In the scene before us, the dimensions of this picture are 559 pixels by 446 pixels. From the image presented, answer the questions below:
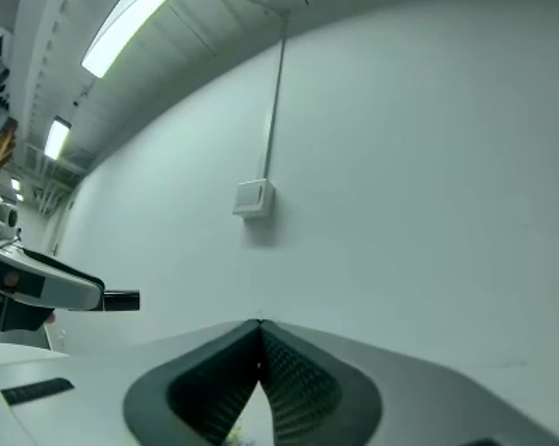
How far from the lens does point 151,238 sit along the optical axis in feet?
2.453

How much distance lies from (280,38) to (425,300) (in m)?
1.132

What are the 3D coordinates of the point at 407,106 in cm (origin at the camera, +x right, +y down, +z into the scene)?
(29.9, -26.5, 41.5)

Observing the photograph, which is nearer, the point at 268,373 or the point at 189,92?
the point at 268,373

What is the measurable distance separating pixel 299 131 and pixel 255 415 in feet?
2.239

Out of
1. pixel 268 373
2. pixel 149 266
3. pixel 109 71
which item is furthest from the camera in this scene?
pixel 109 71

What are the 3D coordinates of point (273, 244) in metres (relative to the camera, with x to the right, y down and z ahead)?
(-0.012, 0.047, 0.470)

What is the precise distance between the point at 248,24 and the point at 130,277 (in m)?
1.540

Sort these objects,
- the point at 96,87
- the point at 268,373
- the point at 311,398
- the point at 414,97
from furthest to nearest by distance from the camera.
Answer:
the point at 96,87, the point at 414,97, the point at 268,373, the point at 311,398

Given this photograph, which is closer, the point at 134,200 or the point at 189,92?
the point at 134,200

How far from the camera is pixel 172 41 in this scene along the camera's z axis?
1.061m

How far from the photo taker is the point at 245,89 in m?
0.770

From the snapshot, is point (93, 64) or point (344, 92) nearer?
point (344, 92)

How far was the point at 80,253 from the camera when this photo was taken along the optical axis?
1.300m

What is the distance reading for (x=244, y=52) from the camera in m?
0.936

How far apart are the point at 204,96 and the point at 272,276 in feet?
3.276

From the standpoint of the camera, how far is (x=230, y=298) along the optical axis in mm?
476

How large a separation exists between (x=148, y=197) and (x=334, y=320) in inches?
36.60

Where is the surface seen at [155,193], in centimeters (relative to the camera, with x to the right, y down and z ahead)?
(-55.7, -13.4, 85.3)

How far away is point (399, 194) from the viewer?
0.373m

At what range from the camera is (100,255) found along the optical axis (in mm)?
1018

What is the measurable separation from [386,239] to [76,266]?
2107 millimetres

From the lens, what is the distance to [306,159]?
503mm
